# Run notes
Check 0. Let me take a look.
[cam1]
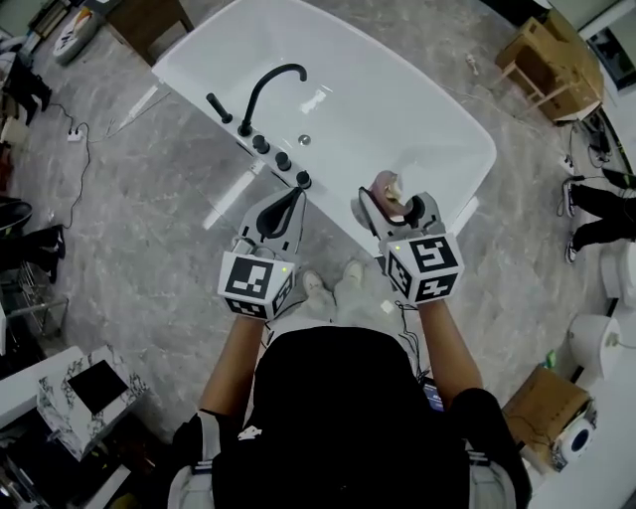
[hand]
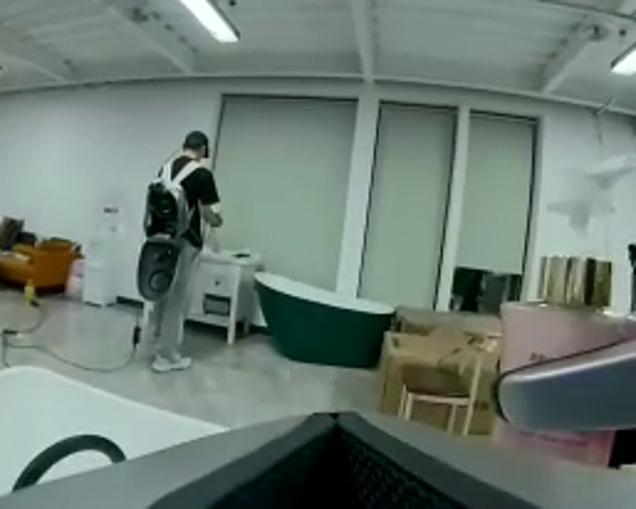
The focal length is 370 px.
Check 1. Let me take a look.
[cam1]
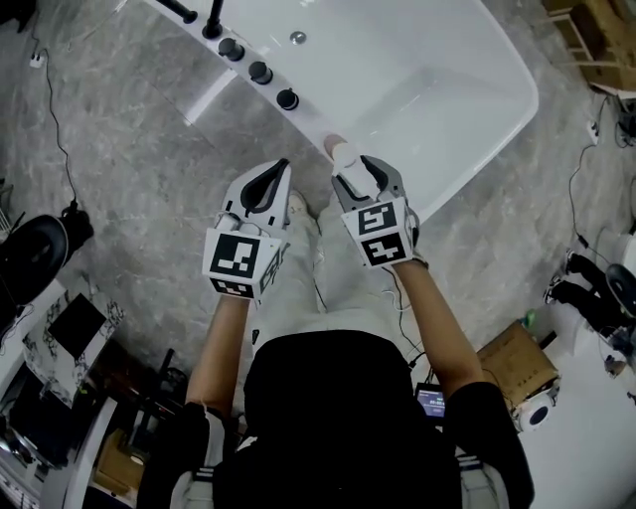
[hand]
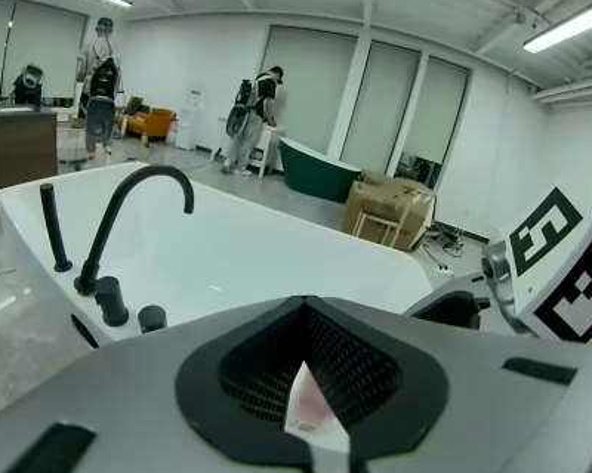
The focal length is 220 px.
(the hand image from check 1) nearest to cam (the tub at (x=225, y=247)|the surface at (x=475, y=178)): tub at (x=225, y=247)
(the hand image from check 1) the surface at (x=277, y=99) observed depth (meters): 3.27
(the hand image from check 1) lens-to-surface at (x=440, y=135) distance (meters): 2.87
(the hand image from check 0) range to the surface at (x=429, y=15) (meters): 2.55
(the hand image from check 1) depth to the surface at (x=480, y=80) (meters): 2.23
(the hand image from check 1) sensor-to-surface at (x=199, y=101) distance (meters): 3.47
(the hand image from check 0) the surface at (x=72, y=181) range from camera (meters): 4.19
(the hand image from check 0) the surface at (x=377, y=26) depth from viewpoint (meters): 2.83
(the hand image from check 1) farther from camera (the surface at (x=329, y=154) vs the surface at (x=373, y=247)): surface at (x=329, y=154)
